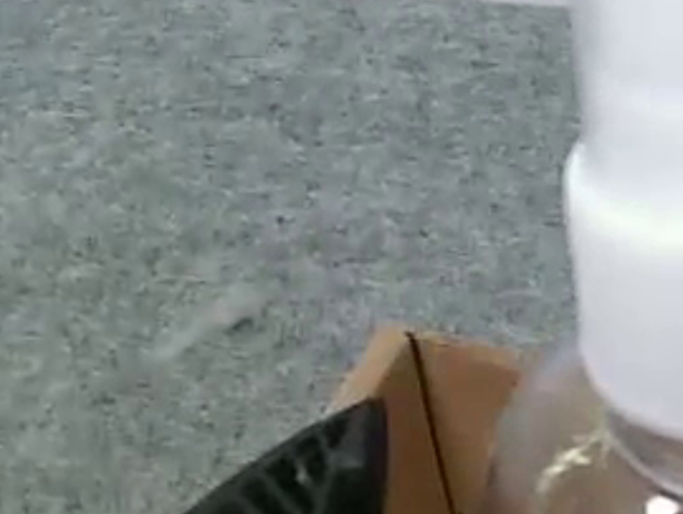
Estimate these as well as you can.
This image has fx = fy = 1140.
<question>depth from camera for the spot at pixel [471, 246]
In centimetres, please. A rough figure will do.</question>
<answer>roughly 25 cm</answer>
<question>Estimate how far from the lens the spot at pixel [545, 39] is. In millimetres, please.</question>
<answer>roughly 299 mm</answer>
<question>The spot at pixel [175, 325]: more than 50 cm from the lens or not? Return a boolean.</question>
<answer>false</answer>
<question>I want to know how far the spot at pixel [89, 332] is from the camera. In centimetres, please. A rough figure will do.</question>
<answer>roughly 25 cm</answer>
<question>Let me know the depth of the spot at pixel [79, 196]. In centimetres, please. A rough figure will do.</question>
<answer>roughly 28 cm</answer>
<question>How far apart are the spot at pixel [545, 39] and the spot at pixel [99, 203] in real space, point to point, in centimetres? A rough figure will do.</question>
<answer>roughly 12 cm</answer>
